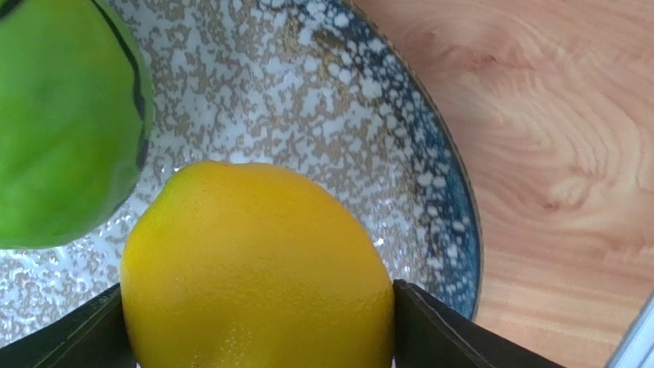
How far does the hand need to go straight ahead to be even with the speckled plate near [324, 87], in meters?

~0.074m

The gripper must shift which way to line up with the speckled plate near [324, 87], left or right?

Right

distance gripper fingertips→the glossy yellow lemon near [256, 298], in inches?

~1.3in

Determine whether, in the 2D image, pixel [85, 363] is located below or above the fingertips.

Below

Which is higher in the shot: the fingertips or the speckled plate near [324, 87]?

The speckled plate near [324, 87]

